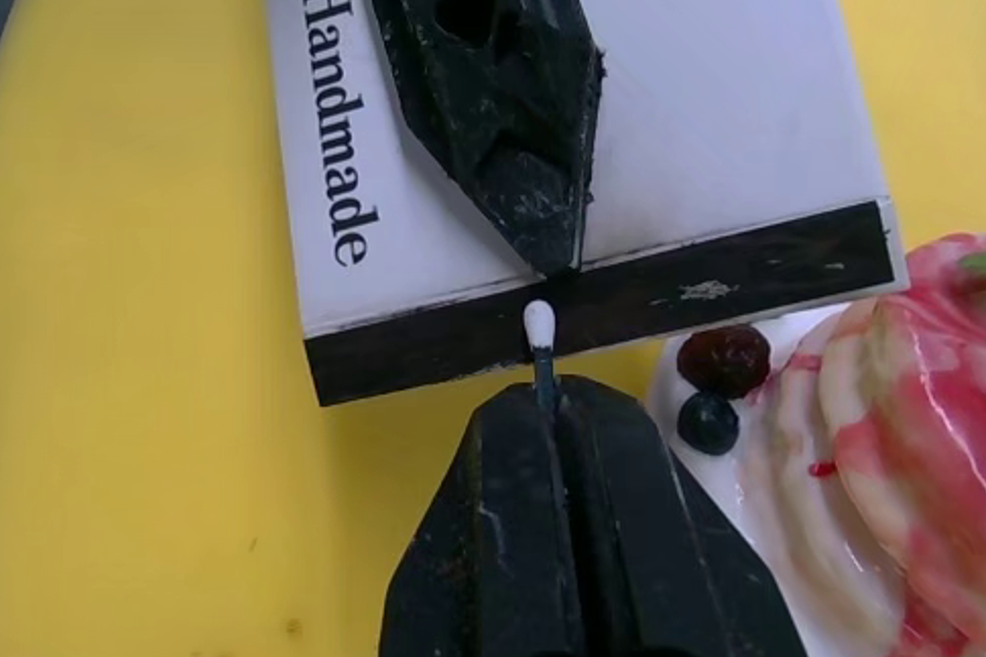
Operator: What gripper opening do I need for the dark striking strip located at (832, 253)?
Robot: 0.4 in.
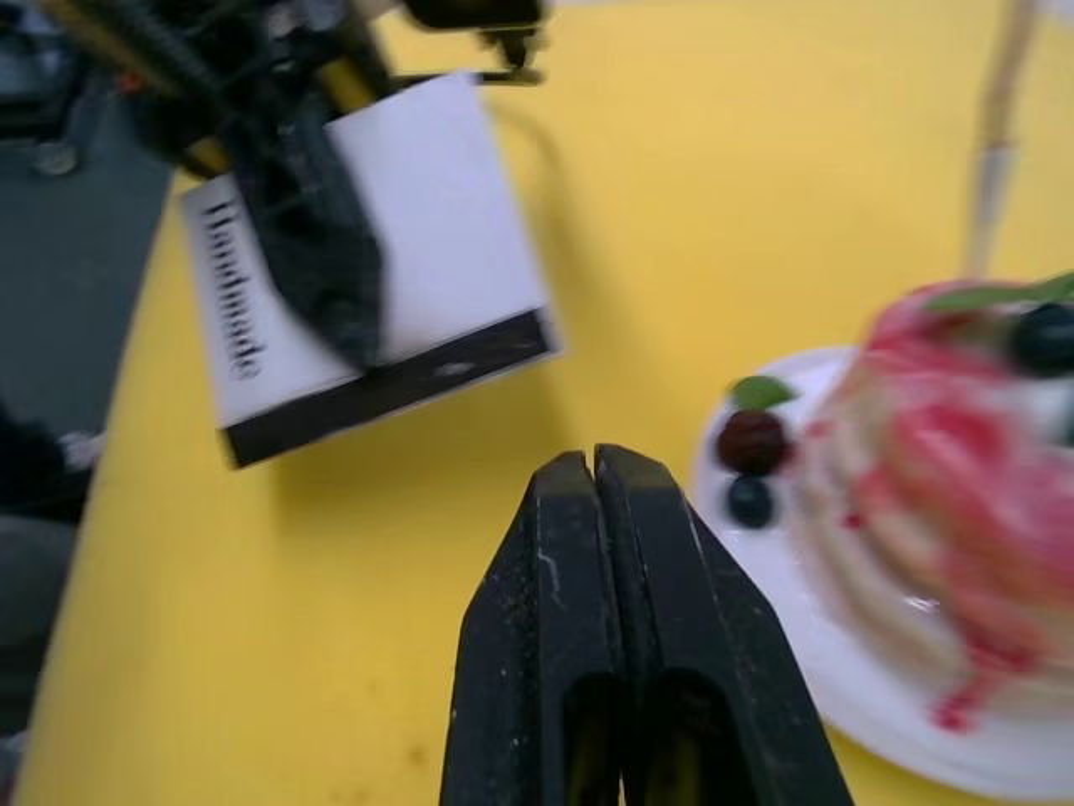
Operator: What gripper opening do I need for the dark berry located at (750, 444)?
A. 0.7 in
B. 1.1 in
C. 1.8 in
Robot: A
